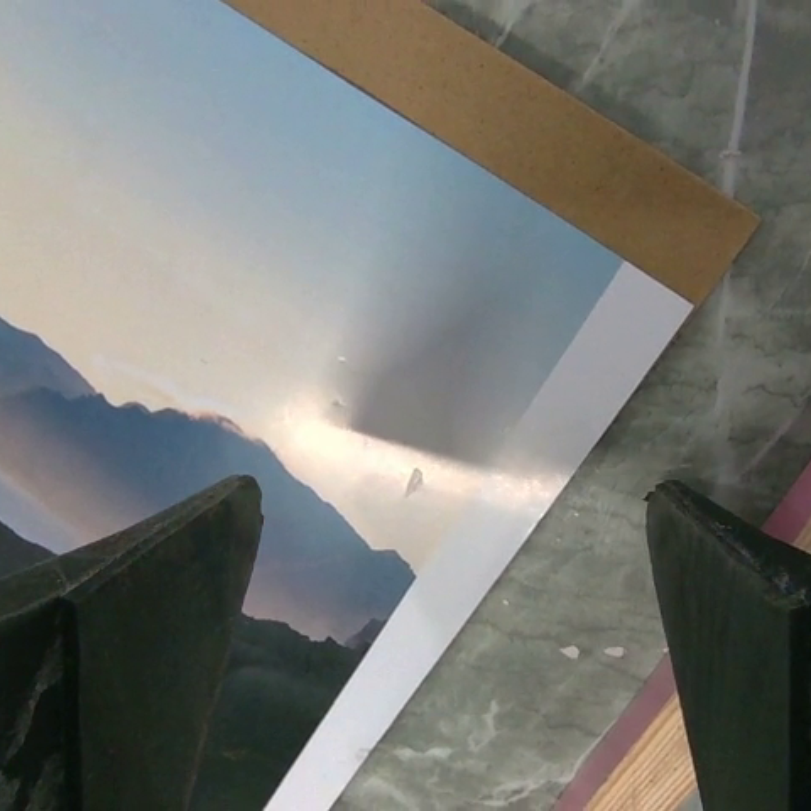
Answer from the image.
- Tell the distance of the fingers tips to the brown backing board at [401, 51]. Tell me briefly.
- 8.8cm in a straight line.
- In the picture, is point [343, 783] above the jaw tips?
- No.
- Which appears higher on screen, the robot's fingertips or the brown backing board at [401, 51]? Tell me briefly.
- The brown backing board at [401, 51] is higher in the photo.
